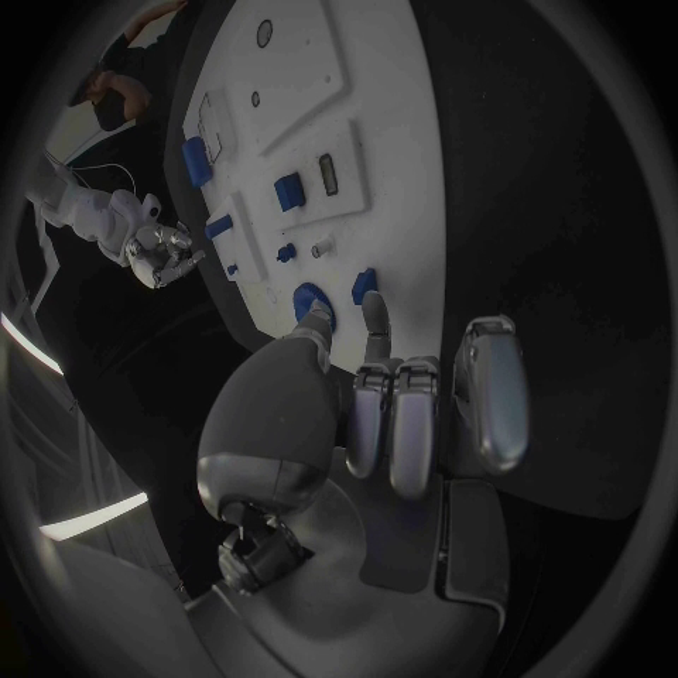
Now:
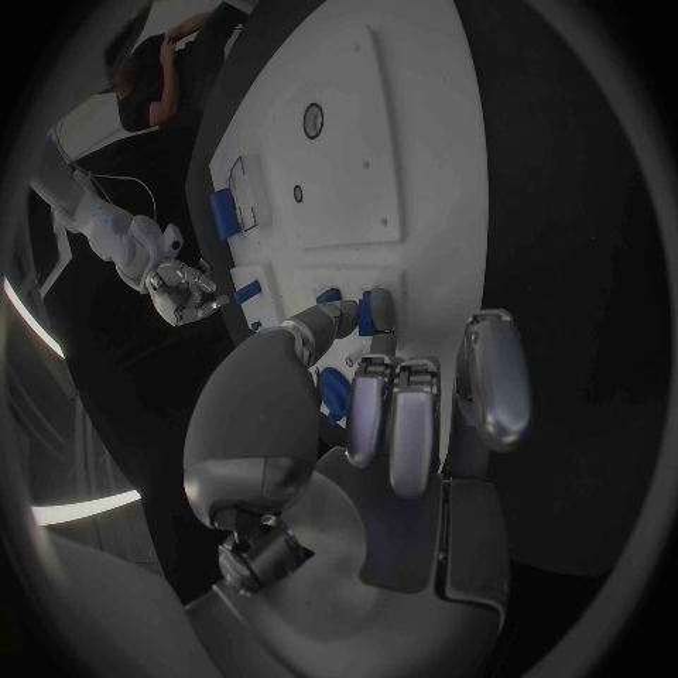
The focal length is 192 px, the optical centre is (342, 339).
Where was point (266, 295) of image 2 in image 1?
[237, 228]
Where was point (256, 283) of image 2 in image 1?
[227, 217]
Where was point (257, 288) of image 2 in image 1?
[229, 223]
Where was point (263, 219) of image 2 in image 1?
[229, 147]
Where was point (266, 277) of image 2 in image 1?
[235, 206]
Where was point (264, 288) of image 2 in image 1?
[235, 220]
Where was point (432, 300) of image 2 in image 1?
[389, 140]
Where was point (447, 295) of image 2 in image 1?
[402, 129]
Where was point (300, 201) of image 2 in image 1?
[257, 105]
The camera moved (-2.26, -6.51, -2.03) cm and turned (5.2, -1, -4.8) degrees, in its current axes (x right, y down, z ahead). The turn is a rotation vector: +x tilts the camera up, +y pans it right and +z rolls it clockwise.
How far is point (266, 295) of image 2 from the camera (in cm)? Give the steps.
In image 1: (237, 228)
Lens distortion: too large to triangulate
Depth ~ 25.7 cm
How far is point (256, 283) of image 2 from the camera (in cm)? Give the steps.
In image 1: (227, 217)
Lens distortion: too large to triangulate
Depth ~ 25.3 cm
